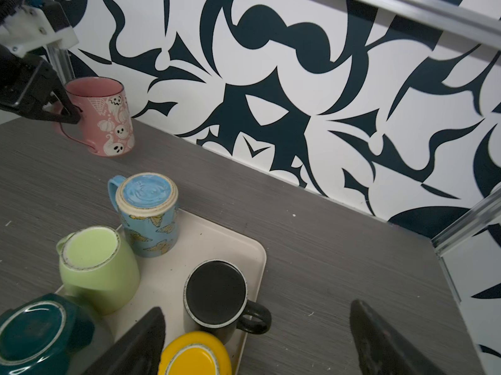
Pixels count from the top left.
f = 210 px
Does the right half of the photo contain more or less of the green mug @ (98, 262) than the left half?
Less
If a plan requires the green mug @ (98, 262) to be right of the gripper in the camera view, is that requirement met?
No
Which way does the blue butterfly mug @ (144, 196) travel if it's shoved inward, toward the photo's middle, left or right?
Right
